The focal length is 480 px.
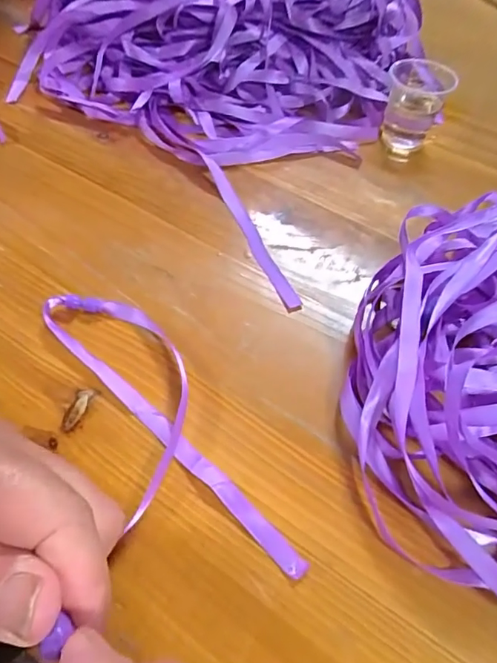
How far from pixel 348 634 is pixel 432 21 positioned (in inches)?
24.17

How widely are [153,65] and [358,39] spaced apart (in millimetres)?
180

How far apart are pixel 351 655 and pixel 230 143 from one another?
33.5 centimetres

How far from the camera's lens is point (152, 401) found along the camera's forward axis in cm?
25.7

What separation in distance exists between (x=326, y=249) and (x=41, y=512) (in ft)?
0.839

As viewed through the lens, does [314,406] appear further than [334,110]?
No

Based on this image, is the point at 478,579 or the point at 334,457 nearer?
the point at 478,579

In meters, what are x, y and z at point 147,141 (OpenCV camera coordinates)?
(-0.081, -0.153, 0.388)

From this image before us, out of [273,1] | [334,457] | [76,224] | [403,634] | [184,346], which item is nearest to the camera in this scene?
[403,634]

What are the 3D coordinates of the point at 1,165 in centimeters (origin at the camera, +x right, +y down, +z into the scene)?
(-18.7, -12.6, 36.6)

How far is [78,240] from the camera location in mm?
325

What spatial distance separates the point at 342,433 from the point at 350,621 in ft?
0.275

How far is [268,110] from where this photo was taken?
399 millimetres

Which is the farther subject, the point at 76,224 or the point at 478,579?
the point at 76,224

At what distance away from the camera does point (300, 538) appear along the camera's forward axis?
221mm

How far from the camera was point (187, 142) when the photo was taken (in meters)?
0.380

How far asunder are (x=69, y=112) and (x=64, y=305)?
0.686 feet

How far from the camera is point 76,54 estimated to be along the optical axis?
44.2 cm

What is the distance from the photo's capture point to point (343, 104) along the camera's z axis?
404 mm

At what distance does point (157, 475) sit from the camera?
9.23 inches

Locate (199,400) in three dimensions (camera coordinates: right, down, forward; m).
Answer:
(-0.026, 0.037, 0.259)

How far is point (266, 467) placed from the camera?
24.1cm

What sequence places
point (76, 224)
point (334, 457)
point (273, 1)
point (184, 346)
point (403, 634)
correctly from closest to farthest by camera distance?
point (403, 634)
point (334, 457)
point (184, 346)
point (76, 224)
point (273, 1)
